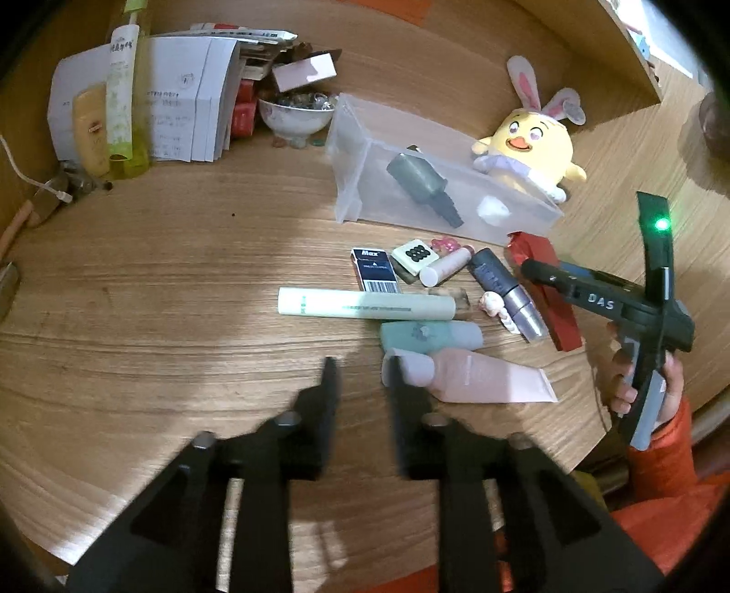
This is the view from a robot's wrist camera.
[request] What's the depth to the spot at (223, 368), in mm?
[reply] 128 mm
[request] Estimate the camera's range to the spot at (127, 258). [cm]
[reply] 14.3 cm
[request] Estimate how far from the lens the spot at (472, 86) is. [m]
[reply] 0.359 m
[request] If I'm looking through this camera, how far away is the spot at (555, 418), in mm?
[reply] 167 mm
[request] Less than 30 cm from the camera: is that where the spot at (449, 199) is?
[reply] yes
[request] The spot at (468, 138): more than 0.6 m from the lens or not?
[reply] no
